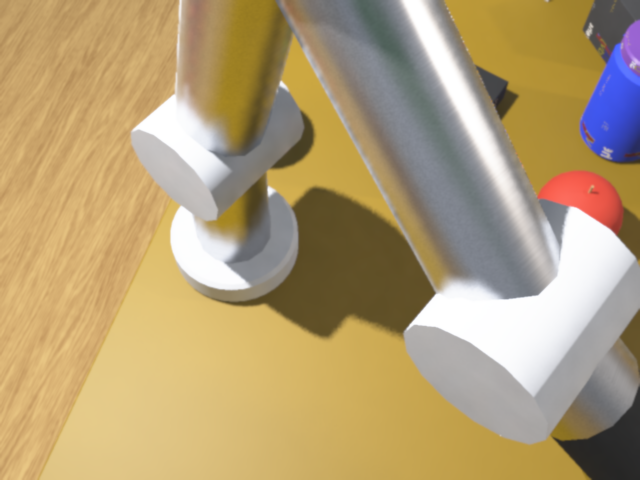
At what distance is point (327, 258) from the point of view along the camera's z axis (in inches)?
32.55

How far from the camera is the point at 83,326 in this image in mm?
1542

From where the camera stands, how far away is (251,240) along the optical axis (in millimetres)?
758

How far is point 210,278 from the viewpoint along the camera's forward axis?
0.776m

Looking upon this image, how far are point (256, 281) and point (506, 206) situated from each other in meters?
0.399

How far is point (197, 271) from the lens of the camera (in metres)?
0.779

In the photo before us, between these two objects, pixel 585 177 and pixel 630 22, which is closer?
pixel 585 177

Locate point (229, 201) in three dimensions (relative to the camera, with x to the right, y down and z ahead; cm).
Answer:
(-7.0, -3.0, 64.2)

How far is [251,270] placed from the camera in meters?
0.780

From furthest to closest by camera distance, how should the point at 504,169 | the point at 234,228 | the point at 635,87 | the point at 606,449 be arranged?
the point at 635,87 → the point at 234,228 → the point at 606,449 → the point at 504,169

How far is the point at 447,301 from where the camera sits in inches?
17.42

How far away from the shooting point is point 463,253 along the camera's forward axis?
418mm

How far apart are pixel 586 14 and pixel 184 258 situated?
566 mm

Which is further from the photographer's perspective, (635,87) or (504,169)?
(635,87)

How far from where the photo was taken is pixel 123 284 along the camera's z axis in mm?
1584

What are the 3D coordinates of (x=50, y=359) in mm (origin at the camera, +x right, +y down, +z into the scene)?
(-491, 218, 1511)

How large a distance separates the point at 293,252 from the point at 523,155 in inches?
11.03

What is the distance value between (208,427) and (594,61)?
1.954ft

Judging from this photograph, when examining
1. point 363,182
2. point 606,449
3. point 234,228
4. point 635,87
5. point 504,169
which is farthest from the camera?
point 363,182

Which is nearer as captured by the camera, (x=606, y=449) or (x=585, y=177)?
(x=606, y=449)

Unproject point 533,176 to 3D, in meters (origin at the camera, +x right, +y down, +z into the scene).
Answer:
(0.226, -0.067, 0.876)

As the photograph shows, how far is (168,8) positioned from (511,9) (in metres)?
1.129

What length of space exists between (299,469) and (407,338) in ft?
1.003
